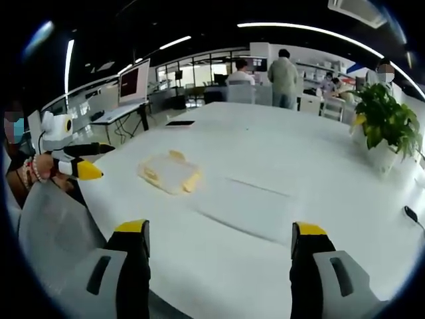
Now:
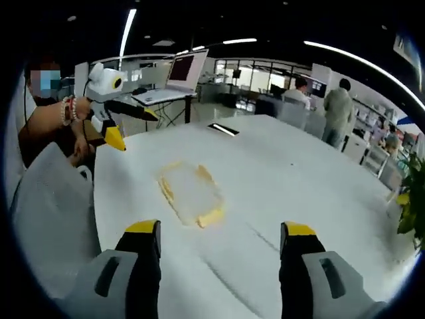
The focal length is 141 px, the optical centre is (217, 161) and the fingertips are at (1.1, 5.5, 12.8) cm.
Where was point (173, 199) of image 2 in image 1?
[158, 180]
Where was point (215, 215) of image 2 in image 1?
[196, 180]
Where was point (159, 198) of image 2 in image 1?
[145, 186]
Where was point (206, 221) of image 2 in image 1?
[190, 186]
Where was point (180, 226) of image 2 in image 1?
[171, 197]
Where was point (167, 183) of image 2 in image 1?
[149, 170]
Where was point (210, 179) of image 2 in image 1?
[182, 157]
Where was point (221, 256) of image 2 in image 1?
[212, 205]
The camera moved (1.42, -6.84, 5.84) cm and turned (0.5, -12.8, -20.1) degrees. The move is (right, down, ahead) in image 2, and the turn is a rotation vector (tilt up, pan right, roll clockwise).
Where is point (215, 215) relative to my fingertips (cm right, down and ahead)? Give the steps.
Match in image 1: (196, 180)
Lens distortion: too large to triangulate
Depth by eye ≈ 26.3 cm
Right of the camera ≈ -0.5 cm
Down from the camera ≈ 10.7 cm
Offset = (right, down, depth) - fingertips = (-0.5, 10.7, 26.3) - (1.1, 5.5, 12.8) = (-1.6, 5.2, 13.5) cm
Between the fingers? no
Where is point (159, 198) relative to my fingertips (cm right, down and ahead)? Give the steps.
Match in image 1: (145, 186)
Lens distortion: too large to triangulate
Depth by eye ≈ 28.2 cm
Right of the camera ≈ -12.8 cm
Down from the camera ≈ 8.0 cm
Offset = (right, down, depth) - fingertips = (-12.8, 8.0, 28.2) - (1.1, 5.5, 12.8) = (-13.9, 2.5, 15.4) cm
Between the fingers? no
